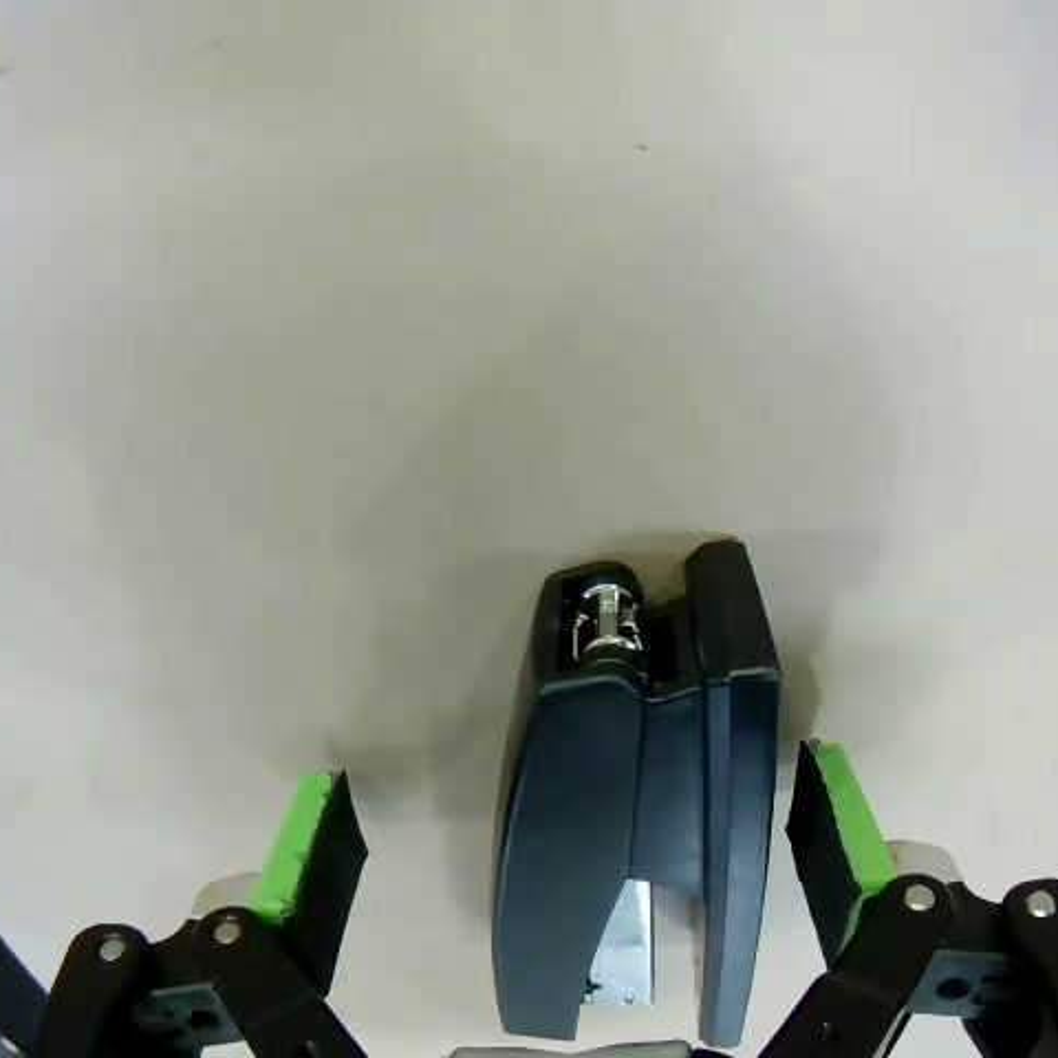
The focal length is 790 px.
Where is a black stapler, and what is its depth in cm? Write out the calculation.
Position in the image: (644, 737)
Endpoints: (504, 780), (772, 797)
Apparent span = sqrt((772 - 504)^2 + (797 - 780)^2) = 269 px
Physical span ≈ 3.9 cm
Distance from the camera = focal length * physical span / apparent span = 790 * 3.9 / 269 = 11.5 cm
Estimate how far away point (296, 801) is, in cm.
13.0
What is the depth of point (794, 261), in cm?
10.1
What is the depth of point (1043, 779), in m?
0.16
